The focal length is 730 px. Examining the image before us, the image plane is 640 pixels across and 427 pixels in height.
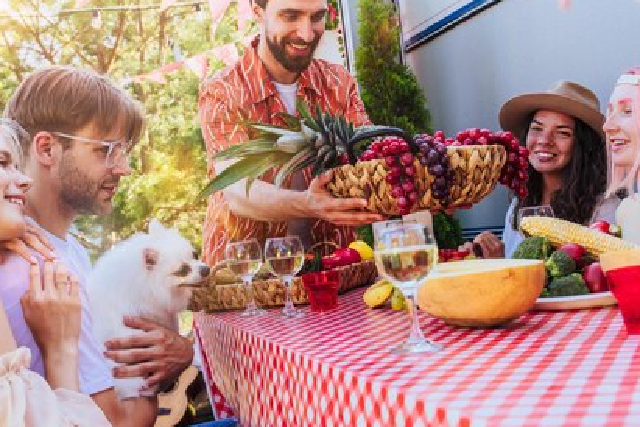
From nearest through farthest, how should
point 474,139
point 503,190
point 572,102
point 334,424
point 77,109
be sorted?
point 334,424
point 474,139
point 77,109
point 572,102
point 503,190

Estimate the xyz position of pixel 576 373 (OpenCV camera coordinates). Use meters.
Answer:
(0.34, 0.21, 0.98)

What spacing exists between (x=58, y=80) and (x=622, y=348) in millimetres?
1911

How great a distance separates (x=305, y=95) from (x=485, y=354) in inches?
88.8

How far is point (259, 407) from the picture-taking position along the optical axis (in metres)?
1.81

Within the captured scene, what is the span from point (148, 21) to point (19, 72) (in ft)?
7.70

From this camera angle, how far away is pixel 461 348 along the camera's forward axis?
127 cm

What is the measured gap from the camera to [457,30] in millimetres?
5410

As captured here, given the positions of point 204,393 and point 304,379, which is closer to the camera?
point 304,379

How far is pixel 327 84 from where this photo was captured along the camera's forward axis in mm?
3345

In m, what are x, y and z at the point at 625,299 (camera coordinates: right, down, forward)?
(0.49, 0.14, 1.19)

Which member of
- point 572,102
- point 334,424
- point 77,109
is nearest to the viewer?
point 334,424

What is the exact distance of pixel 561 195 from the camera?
3368 mm

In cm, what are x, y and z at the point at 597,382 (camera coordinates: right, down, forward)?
(34, 21, 92)

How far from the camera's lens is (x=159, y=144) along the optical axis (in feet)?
38.7

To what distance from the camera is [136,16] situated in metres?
12.6

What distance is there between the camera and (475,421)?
32.7 inches

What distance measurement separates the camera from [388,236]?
4.30 feet

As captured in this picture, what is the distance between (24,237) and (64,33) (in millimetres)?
11448

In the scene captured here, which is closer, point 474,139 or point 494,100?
point 474,139

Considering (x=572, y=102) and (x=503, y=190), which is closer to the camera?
(x=572, y=102)

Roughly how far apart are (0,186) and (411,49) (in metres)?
4.81

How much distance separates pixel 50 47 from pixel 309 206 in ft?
38.0
